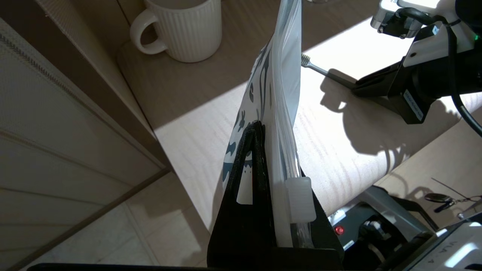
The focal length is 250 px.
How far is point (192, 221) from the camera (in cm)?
105.9
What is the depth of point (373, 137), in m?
0.329
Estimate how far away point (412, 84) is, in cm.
28.8
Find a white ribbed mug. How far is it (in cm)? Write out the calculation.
Pixel: (185, 29)
Opposite edges: (130, 31), (221, 31)
Apparent size = 221 - 130 = 91 px
True size: about 11.7 cm
Depth = focal length * true size / apparent size = 250 * 11.7 / 91 = 32.1 cm
